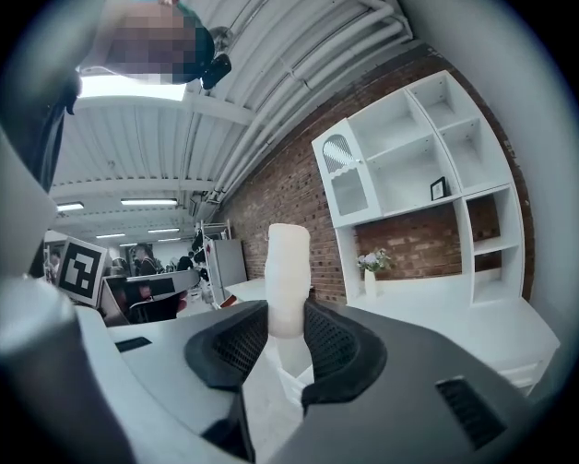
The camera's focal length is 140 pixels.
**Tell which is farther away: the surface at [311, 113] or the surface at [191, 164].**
That's the surface at [191, 164].

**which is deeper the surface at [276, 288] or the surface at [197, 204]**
The surface at [197, 204], it's more distant.

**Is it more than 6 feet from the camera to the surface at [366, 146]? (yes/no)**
no

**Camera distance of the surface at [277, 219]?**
The surface at [277, 219] sits about 5.9 feet away.

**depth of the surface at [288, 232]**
Close to 0.4 feet.

